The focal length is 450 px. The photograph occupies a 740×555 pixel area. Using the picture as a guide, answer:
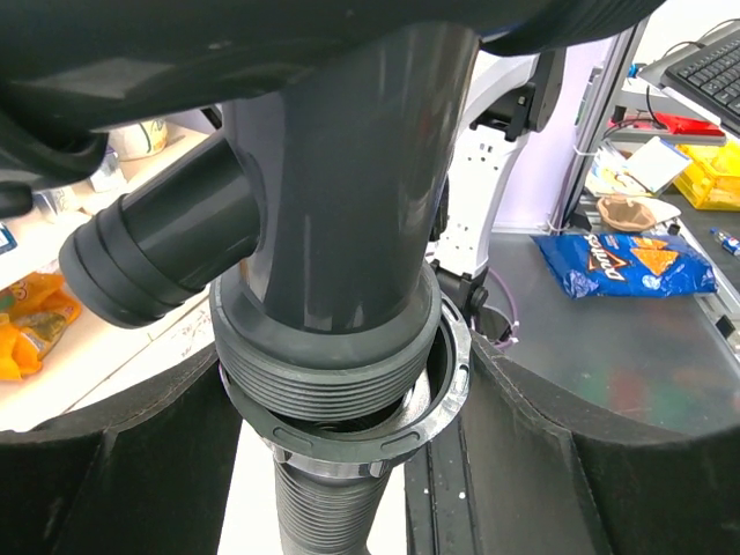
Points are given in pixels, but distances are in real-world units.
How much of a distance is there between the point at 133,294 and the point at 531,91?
0.478 metres

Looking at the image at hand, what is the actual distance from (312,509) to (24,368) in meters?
0.621

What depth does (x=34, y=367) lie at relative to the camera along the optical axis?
59.7cm

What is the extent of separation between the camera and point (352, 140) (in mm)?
65

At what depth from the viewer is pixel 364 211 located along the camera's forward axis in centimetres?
7.4

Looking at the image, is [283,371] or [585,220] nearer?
[283,371]

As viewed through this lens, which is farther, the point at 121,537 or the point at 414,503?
the point at 414,503

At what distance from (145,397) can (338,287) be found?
0.148ft

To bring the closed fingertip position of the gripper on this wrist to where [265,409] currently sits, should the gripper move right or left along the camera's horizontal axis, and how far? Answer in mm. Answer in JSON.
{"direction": "left", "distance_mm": 20}

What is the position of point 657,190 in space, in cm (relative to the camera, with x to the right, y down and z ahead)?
(65.0, -21.2, 102.5)

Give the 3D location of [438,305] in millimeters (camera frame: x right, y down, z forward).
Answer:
(16, 5, 108)

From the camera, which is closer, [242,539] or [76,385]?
[242,539]

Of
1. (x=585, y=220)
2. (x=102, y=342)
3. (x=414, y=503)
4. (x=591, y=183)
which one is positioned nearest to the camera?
(x=414, y=503)

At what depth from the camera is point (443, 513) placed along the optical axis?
533 mm

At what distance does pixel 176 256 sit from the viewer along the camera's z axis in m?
0.076

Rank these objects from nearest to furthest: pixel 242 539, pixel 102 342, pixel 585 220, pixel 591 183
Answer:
pixel 242 539, pixel 102 342, pixel 585 220, pixel 591 183

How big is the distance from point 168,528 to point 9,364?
64.2 cm

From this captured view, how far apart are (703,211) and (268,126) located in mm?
2810

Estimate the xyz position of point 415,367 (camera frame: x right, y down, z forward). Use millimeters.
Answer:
(10, 19, 102)

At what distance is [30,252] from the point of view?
489mm

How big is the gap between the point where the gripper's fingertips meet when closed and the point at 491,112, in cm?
42.1

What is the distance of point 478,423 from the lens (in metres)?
0.116

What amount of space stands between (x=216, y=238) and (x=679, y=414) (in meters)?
0.750

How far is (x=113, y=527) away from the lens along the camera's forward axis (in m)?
0.069

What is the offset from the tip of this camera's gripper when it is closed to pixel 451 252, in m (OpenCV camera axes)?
(0.110, -0.059, 0.449)

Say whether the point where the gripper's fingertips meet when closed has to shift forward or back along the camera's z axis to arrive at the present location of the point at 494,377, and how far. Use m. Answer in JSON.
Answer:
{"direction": "back", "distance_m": 0.048}

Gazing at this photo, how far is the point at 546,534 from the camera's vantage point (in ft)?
0.239
